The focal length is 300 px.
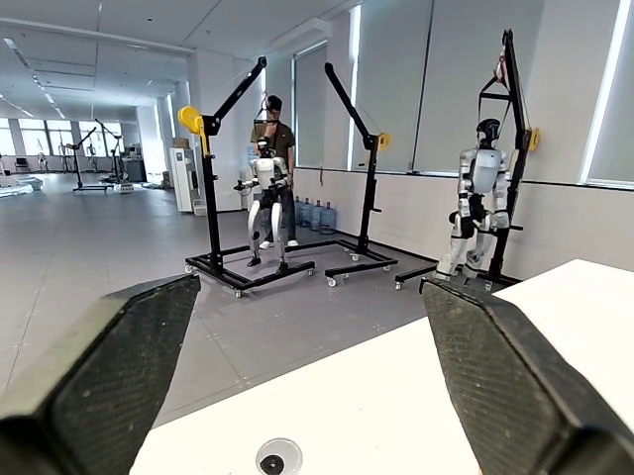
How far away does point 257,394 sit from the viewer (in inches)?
18.56

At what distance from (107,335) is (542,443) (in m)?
0.089

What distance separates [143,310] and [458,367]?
0.263 ft

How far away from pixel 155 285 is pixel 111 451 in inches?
1.52

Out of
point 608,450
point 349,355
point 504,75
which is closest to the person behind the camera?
point 608,450

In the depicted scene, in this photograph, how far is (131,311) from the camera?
6.9cm

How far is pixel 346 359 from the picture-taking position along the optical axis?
557 millimetres

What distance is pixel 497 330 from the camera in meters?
0.065

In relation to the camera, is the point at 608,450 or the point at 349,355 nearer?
the point at 608,450

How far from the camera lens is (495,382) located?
65mm

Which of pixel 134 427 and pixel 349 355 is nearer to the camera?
pixel 134 427

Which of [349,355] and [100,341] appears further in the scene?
[349,355]

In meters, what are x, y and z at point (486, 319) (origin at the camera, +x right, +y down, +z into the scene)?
(0.038, 0.013, 0.067)

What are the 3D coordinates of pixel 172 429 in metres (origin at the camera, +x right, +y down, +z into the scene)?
(-0.196, 0.233, 0.411)

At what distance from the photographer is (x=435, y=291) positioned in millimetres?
91

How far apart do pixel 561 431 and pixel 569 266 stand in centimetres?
131.7

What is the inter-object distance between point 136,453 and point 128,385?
0.062ft

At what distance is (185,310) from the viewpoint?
0.093 meters

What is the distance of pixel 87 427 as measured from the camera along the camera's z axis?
0.063 metres

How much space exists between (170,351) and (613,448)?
9.8 centimetres

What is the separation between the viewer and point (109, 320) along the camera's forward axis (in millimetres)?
66

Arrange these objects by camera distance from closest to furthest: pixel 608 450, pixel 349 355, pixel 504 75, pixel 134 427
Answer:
pixel 608 450, pixel 134 427, pixel 349 355, pixel 504 75

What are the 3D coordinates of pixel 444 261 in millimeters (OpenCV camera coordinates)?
(892, 17, 2105)
